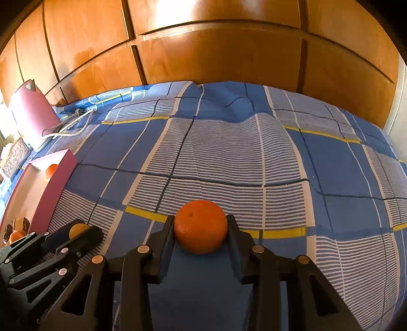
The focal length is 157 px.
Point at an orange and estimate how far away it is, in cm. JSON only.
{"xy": [201, 230], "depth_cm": 9.5}
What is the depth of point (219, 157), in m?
0.170
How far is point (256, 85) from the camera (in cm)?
26.3
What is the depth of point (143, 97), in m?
0.311
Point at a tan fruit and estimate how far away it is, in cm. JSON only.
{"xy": [77, 229], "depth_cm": 10.8}
